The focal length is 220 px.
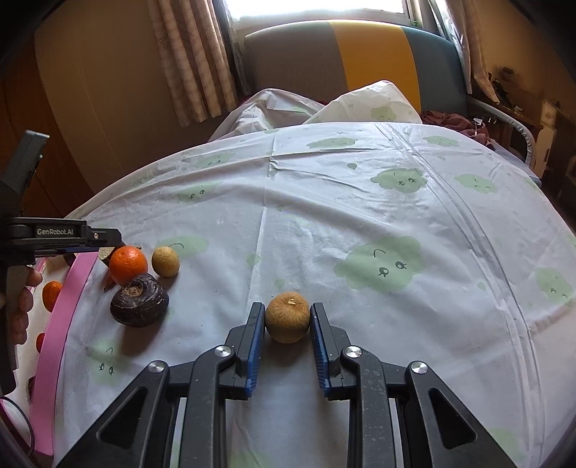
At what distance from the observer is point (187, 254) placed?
183 millimetres

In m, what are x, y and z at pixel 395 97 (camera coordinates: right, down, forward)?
(0.260, -0.369, 0.388)

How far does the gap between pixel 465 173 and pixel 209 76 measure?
983 mm

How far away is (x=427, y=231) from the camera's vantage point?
15.0 cm

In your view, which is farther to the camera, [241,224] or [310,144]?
[310,144]

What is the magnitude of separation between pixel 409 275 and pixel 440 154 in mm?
218

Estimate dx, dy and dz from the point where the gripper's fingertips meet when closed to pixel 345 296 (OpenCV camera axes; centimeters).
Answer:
(3.5, -0.9, 0.1)

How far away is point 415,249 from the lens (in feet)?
0.465

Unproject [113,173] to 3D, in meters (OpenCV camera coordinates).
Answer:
(-1.223, -0.550, 1.141)

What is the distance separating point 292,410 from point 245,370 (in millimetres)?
46

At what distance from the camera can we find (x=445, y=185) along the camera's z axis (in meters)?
0.182

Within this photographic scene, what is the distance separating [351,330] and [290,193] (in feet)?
0.473

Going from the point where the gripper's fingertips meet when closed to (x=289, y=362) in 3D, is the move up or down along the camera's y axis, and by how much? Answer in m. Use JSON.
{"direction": "down", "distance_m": 0.023}

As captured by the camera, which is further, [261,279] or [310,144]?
[310,144]

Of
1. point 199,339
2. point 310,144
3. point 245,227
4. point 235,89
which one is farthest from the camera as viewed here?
point 235,89

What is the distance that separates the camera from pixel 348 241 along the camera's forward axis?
0.523 feet

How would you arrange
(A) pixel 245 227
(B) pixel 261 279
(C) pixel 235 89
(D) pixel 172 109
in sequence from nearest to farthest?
(B) pixel 261 279
(A) pixel 245 227
(C) pixel 235 89
(D) pixel 172 109

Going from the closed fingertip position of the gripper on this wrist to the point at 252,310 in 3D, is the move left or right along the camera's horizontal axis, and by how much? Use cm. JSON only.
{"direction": "left", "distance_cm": 1.9}

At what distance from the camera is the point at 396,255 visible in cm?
14.2

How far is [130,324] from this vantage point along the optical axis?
0.394 ft

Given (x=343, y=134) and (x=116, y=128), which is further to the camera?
(x=116, y=128)

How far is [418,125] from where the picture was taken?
304 mm

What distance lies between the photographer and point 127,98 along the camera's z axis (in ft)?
2.630

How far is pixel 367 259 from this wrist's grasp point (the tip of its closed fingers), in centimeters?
6.5

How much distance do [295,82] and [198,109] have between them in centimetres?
43.6

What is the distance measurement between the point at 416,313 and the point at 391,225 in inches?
3.00

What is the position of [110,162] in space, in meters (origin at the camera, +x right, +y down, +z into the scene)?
(-1.216, -0.615, 1.076)
